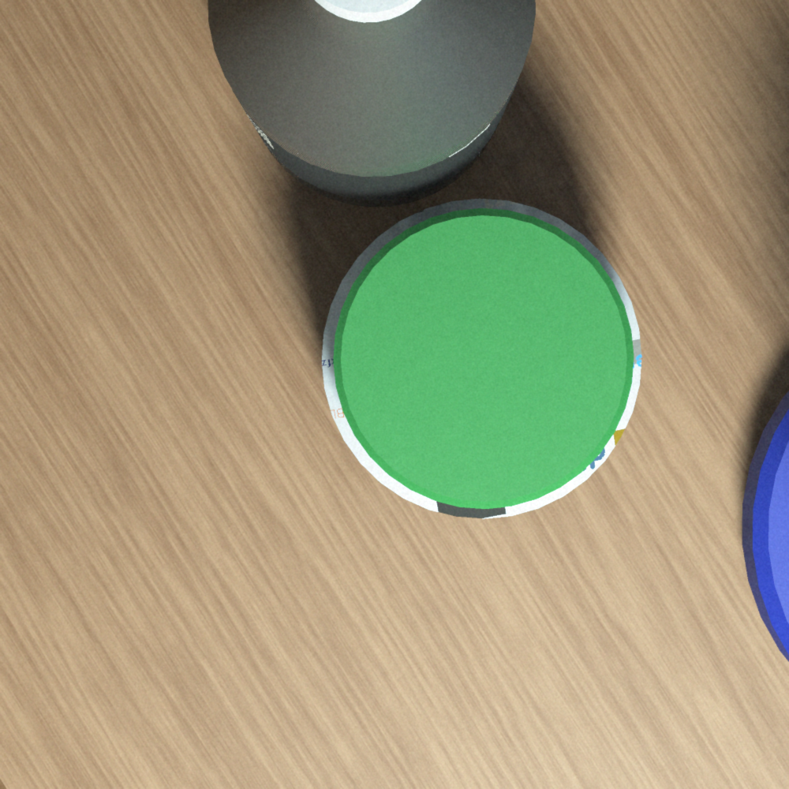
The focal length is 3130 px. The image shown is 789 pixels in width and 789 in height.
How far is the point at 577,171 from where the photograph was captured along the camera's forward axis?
910mm

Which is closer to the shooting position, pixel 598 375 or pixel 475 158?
pixel 598 375

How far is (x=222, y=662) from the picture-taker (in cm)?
91.2

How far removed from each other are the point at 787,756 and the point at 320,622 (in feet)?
0.463

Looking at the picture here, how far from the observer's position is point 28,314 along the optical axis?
0.911 m

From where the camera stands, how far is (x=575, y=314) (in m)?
0.815

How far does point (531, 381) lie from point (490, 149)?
0.117 metres

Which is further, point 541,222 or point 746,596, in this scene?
point 746,596

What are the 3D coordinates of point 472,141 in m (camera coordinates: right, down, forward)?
(0.019, -0.061, 0.761)

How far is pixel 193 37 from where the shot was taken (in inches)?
35.81

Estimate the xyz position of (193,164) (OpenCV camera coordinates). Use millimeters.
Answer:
(-58, -67, 910)

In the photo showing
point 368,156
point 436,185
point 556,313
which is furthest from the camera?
point 436,185

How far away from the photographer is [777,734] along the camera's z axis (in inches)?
35.90

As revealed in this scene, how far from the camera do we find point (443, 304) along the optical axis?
0.815 metres

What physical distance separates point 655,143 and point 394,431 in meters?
0.147

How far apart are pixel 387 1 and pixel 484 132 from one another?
16.8 cm

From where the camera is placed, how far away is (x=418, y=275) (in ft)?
2.673
